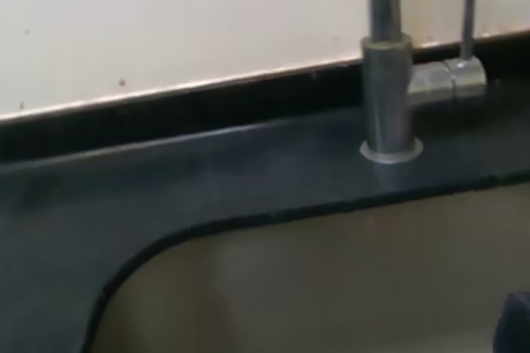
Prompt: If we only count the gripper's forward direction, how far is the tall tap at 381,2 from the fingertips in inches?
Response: 12.3 in

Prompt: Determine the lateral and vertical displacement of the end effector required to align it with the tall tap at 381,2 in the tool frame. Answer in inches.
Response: right: 3.8 in / down: 1.2 in

